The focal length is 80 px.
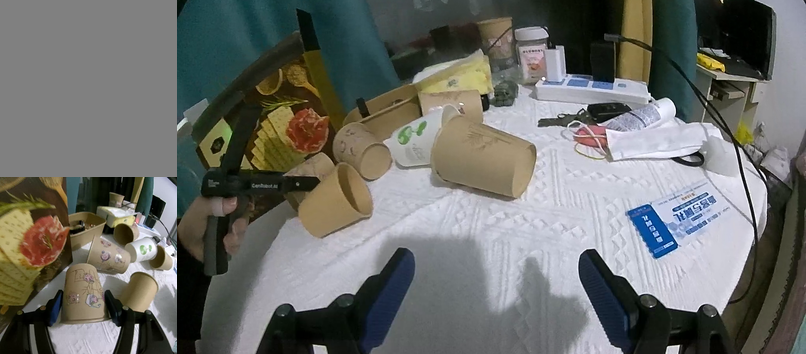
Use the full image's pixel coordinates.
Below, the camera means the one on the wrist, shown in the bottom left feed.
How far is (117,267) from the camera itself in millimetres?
154

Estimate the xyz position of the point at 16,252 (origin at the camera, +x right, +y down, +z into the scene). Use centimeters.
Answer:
(-8.4, -1.6, 7.0)

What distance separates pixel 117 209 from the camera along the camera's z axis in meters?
0.243

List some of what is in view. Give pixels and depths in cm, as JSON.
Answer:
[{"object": "brown tray", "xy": [88, 231], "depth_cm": 19.4}, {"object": "big cracker box", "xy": [16, 248], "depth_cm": 6.8}, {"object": "brown paper cup", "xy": [83, 294], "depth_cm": 8.8}, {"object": "yellow tissue pack", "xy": [117, 216], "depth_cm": 20.5}, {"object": "plain brown cup", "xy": [139, 291], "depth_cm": 10.9}]

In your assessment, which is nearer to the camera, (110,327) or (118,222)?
(110,327)

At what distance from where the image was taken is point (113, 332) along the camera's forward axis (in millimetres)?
114

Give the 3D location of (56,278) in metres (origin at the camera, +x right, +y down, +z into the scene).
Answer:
(-0.069, 0.028, 0.172)

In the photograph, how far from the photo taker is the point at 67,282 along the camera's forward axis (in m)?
0.108

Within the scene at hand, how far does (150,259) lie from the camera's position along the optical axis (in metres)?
0.195

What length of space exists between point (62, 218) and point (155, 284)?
0.182 m

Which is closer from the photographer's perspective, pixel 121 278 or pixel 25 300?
pixel 25 300

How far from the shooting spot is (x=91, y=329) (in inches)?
4.66

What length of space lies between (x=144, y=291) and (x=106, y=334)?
0.101 m

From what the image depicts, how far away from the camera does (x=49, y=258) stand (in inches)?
5.08

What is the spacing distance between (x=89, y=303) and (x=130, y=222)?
12.13 inches

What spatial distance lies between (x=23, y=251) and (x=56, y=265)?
0.079 meters

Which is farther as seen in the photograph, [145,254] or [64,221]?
[145,254]

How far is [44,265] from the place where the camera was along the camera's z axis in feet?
0.412
